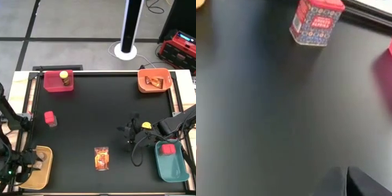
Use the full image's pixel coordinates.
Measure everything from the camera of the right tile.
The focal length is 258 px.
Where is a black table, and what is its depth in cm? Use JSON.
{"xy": [272, 114], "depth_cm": 33.5}
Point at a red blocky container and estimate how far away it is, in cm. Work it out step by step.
Position in the image: (316, 18)
Edges: (296, 12), (334, 25)
Span in pixels = sqrt((334 - 296)**2 + (25 - 12)**2) = 40 px
Physical span ~ 6.7 cm
Distance from the camera = focal length * physical span / span in pixels = 258 * 6.7 / 40 = 43.2 cm
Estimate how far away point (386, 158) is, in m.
0.374
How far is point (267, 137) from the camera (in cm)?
31.2
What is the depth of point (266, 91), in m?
0.355
